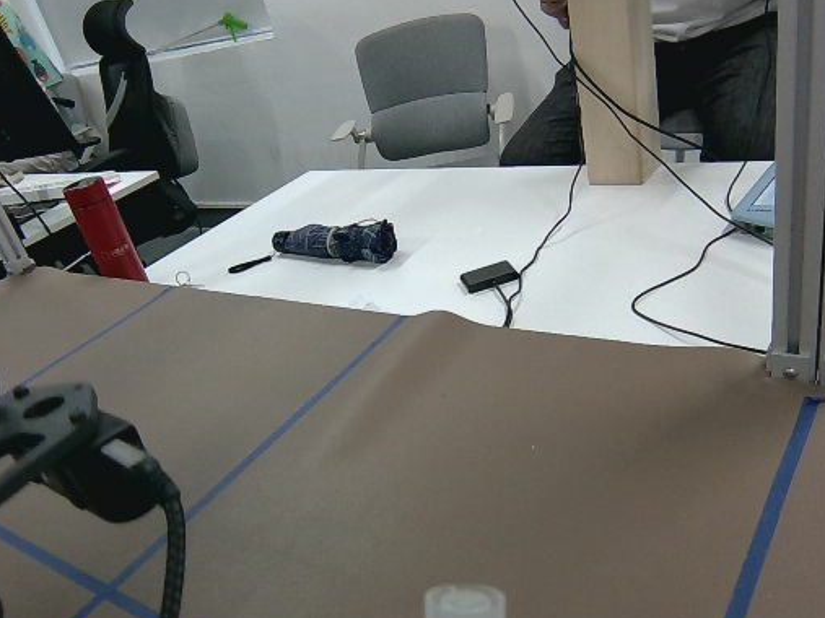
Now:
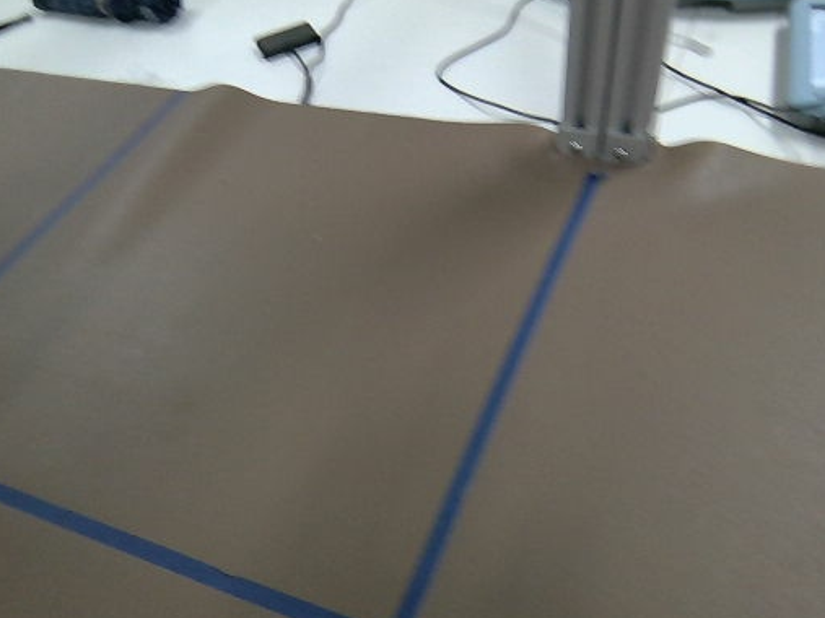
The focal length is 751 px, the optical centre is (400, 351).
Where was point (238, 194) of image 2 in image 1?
[456, 406]
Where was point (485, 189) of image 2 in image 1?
[697, 409]
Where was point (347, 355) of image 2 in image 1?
[567, 561]
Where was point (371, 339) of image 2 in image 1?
[591, 546]
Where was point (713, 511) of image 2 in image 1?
out of view
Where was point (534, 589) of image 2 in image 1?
out of view
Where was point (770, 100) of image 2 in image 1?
out of view
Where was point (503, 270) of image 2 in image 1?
[723, 487]
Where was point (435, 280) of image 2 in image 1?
[652, 493]
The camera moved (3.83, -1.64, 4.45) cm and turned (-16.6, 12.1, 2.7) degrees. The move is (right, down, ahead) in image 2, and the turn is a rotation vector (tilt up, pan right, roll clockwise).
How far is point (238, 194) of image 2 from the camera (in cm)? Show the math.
Same point in image 1: (456, 406)
Lens distortion: small
Without the rotation = (456, 406) rotated by (16.6, -12.1, -2.7) degrees = (292, 186)
Shift in x = 292 − 238 = 54 px
Pixels from centre = 292 − 400 = -108 px
Depth = (focal length × move right − pixels from centre × move ahead) ÷ shift = (751 × 3.83 − (-108) × 4.45) ÷ 54 = (2876.33 − (-480.6)) ÷ 54 = 3356.93 ÷ 54 = 62.2 cm
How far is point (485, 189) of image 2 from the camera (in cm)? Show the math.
Same point in image 1: (697, 409)
Lens distortion: small
Without the rotation = (697, 409) rotated by (16.6, -12.1, -2.7) degrees = (526, 181)
Shift in x = 526 − 485 = 41 px
Pixels from centre = 526 − 400 = 126 px
Depth = (focal length × move right − pixels from centre × move ahead) ÷ shift = (751 × 3.83 − 126 × 4.45) ÷ 41 = (2876.33 − 560.7) ÷ 41 = 2315.63 ÷ 41 = 56.5 cm
